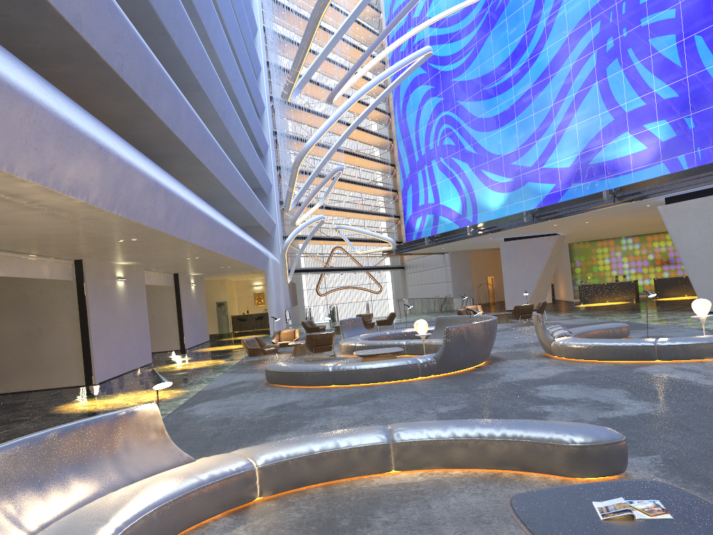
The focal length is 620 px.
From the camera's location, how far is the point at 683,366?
429 inches

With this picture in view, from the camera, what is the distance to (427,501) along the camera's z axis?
5.29m

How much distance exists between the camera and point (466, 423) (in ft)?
20.5

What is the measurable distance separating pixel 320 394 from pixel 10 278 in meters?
10.4

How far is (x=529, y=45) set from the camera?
1128 inches

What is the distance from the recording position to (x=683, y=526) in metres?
3.41

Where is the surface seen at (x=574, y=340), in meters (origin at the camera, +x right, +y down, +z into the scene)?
(4.57, 1.10, 12.91)

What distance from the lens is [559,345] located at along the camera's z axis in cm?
1320

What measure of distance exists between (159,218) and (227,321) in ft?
91.5

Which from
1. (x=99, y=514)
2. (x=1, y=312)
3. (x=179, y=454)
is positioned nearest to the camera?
(x=99, y=514)

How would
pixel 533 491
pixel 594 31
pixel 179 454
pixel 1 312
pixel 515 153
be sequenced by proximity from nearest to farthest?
pixel 533 491 < pixel 179 454 < pixel 1 312 < pixel 594 31 < pixel 515 153

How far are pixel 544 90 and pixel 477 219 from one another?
27.1 ft

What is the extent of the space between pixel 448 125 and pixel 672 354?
89.1 ft

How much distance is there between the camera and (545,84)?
27.8m

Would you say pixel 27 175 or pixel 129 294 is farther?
pixel 129 294

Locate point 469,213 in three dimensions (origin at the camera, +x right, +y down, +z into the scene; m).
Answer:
(6.40, -4.24, 34.88)

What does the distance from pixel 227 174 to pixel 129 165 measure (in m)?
12.0

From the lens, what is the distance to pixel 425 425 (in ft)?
20.8

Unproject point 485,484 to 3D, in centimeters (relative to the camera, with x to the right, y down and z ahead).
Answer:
(117, 178, 560)

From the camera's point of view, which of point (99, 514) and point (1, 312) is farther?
point (1, 312)

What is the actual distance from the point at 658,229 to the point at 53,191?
34329 mm

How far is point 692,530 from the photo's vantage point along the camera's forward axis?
11.0ft
